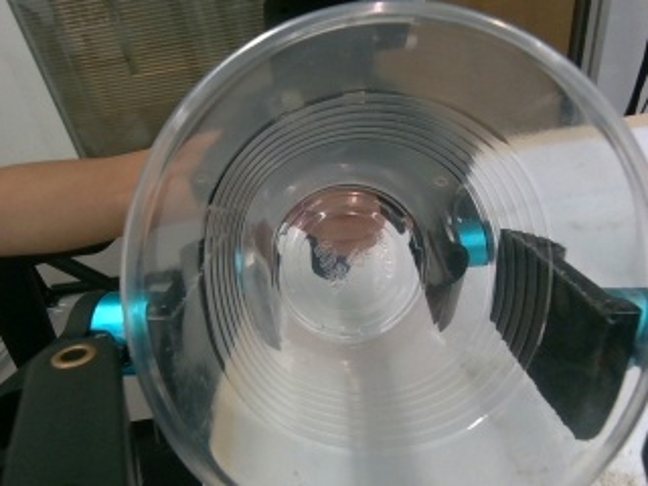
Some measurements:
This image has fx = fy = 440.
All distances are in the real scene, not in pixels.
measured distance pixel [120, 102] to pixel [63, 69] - 0.27 m
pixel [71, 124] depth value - 2.12 m
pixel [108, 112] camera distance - 2.15 m
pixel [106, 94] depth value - 2.11 m
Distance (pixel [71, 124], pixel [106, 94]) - 0.23 m
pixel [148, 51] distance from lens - 2.07 m
